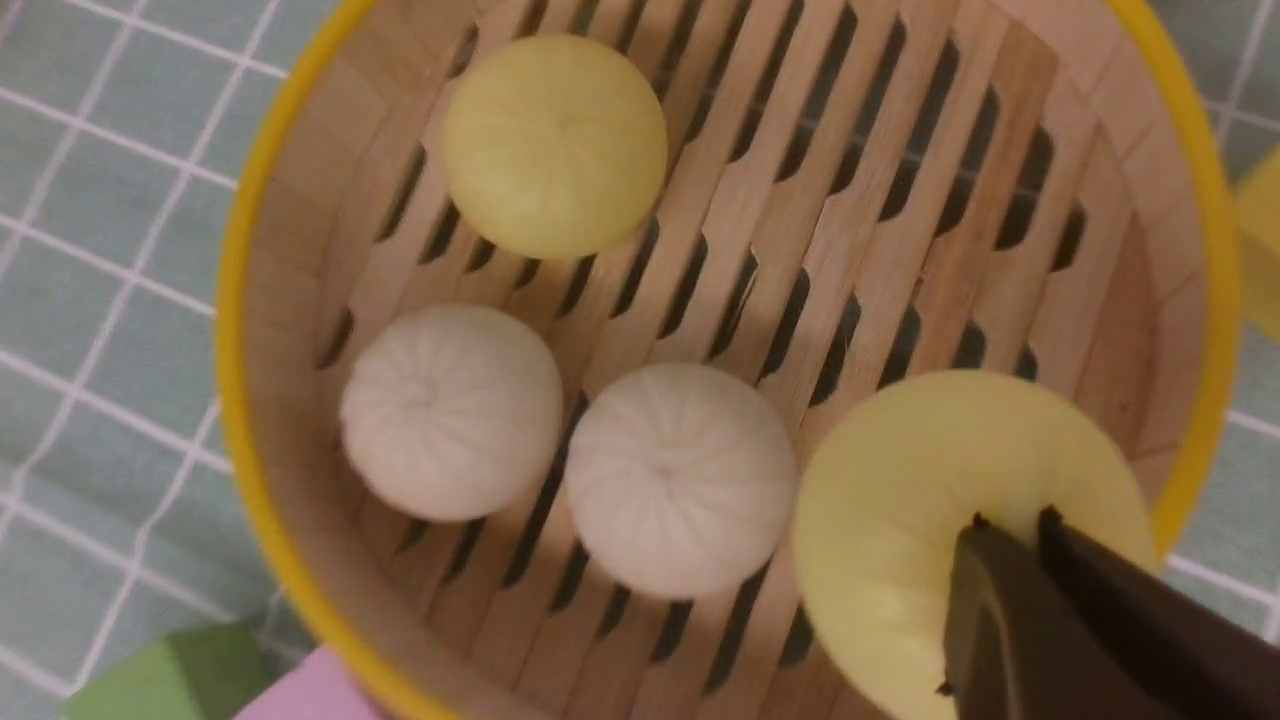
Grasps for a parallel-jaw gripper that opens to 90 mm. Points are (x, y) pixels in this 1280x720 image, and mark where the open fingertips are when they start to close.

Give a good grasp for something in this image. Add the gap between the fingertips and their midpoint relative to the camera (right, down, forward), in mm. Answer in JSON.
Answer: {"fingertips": [[435, 298], [514, 552]], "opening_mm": 68, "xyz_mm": [-46, 11, 223]}

